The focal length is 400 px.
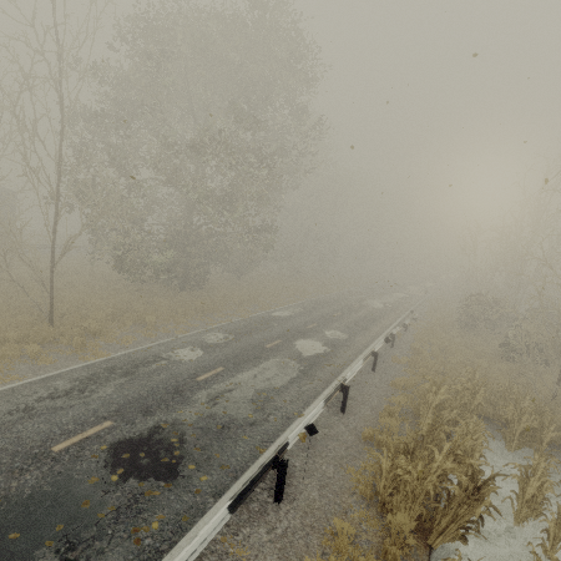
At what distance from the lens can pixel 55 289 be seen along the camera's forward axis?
23.4 metres

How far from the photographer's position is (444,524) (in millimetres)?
7655

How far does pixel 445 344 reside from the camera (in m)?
23.0

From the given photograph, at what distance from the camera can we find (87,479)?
7.49 m

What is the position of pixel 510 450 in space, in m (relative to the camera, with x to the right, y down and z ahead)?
(7.05, 5.24, 12.17)

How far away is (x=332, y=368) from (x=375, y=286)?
34.5 m

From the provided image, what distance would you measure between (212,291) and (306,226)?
56.1ft

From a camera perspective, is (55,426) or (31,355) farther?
(31,355)

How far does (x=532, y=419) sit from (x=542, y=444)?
1029 millimetres

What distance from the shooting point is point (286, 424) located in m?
11.0

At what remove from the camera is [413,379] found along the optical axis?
15.5 meters

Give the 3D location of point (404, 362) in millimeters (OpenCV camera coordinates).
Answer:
(5894, 3919, 18930)

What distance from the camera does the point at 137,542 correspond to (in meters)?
6.29

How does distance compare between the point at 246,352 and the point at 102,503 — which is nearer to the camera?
the point at 102,503

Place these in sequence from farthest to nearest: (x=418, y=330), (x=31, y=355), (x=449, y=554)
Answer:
1. (x=418, y=330)
2. (x=31, y=355)
3. (x=449, y=554)

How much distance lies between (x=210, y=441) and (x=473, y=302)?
24.5 m

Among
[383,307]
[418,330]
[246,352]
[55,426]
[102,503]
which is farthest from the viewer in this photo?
[383,307]

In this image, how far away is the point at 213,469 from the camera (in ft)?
27.8

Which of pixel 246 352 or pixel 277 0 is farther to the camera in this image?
pixel 277 0

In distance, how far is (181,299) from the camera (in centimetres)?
2567

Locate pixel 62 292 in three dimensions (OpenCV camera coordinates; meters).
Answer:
(-12.14, 0.70, 22.16)

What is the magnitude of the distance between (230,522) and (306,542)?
1.42m

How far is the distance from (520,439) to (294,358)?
8219 mm
